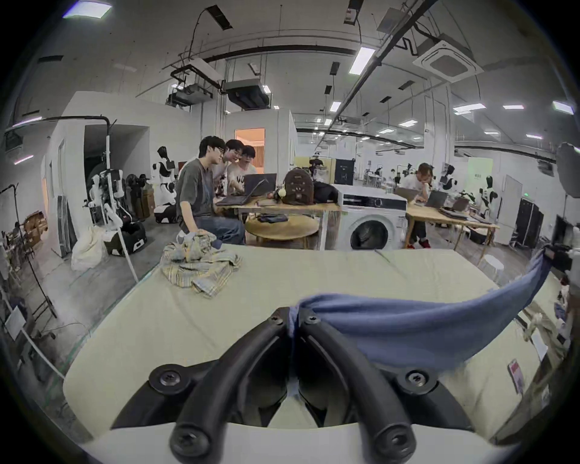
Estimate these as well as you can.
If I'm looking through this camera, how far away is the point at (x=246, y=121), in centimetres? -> About 501.9 centimetres.
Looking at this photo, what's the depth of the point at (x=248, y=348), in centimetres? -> About 6.5 centimetres.
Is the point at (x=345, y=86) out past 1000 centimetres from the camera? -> Nope.
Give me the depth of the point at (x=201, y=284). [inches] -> About 23.0 inches.
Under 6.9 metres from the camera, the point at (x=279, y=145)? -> Yep.
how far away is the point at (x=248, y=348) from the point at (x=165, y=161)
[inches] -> About 145.6 inches.
